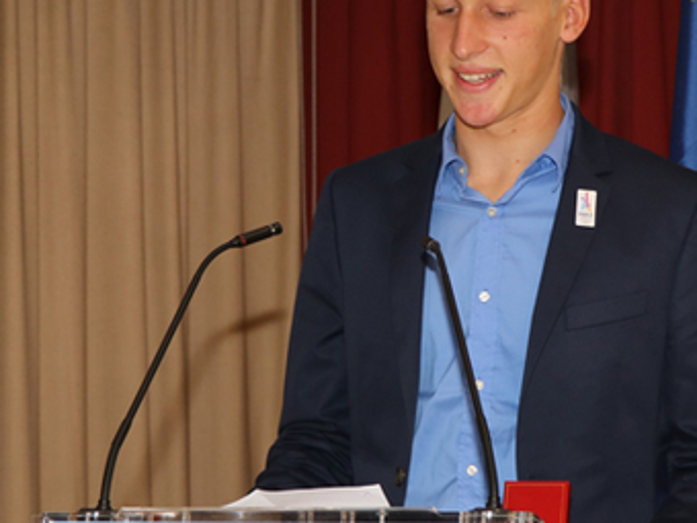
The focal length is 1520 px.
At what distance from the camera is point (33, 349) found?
11.8 feet

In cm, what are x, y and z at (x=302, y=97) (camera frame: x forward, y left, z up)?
(426, 13, 46)

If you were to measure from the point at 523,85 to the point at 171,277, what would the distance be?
215cm

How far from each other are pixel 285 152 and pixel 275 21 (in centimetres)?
36

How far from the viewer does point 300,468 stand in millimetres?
1859

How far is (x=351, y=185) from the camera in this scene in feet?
6.48

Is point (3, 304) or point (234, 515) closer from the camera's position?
point (234, 515)

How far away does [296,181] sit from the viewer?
13.8 ft

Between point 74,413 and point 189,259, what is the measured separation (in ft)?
1.79

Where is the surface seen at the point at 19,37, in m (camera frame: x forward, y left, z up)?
(3.58, 0.77, 0.52)

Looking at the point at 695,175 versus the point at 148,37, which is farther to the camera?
the point at 148,37

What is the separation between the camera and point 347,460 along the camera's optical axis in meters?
1.96

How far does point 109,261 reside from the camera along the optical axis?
375cm

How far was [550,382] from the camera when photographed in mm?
1724

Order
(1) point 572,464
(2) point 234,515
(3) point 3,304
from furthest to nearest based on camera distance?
(3) point 3,304 → (1) point 572,464 → (2) point 234,515

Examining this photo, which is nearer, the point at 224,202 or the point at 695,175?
the point at 695,175

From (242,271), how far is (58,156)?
0.65 m

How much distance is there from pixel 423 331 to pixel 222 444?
7.26ft

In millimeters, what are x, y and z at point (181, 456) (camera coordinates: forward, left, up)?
(3879, 424, -495)

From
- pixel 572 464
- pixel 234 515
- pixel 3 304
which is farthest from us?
pixel 3 304

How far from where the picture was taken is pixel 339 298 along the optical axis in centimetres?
197

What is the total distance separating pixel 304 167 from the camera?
4.26m

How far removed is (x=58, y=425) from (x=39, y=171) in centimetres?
60
